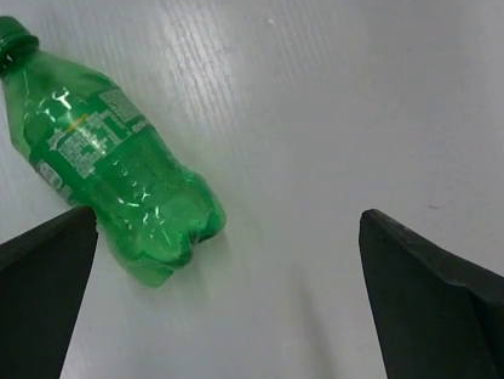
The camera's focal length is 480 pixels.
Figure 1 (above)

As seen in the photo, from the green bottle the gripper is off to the right.
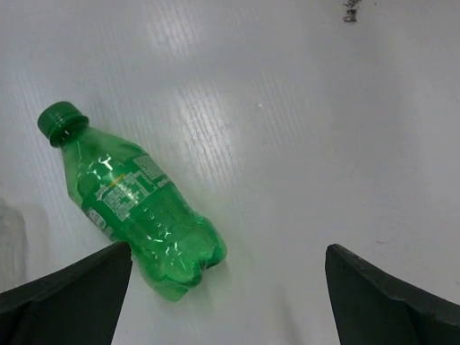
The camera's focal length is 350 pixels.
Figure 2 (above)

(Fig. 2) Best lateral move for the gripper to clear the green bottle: right.
